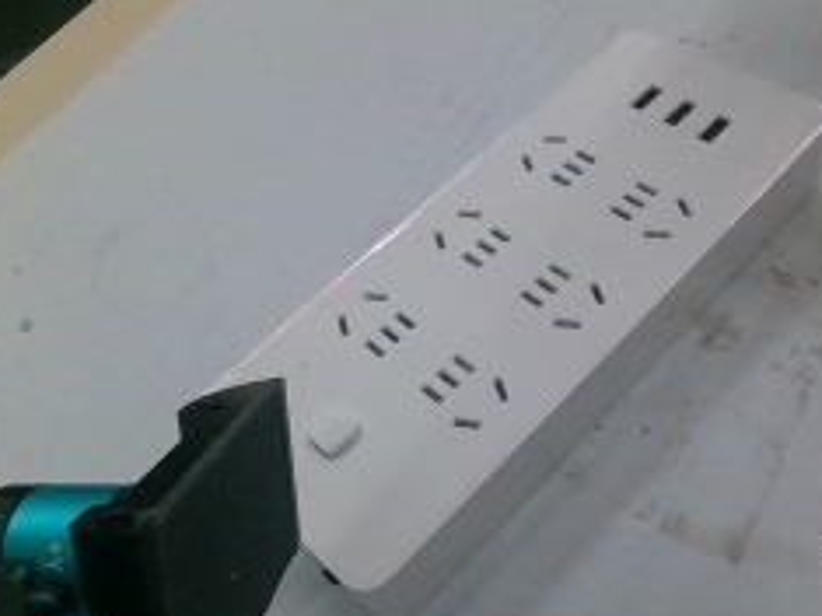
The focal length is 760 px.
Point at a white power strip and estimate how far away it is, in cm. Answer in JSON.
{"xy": [463, 355], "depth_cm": 21.8}
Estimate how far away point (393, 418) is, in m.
0.210
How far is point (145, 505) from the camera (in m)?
0.072
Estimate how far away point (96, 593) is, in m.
0.071
